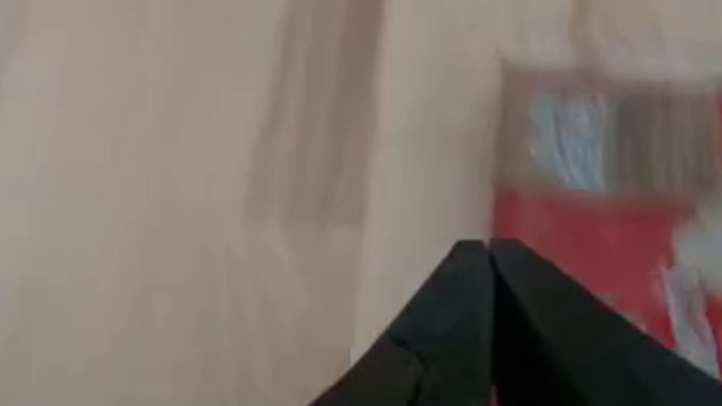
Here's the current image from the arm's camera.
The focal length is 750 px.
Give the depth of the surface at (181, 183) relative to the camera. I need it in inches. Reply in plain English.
Depth: 6.6 in.
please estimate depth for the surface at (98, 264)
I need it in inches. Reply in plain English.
The camera is 6.4 in from the surface at (98, 264).
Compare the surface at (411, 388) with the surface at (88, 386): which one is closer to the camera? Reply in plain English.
Going with the surface at (411, 388).
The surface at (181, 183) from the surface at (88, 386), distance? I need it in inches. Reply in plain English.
Somewhere around 1.8 in.
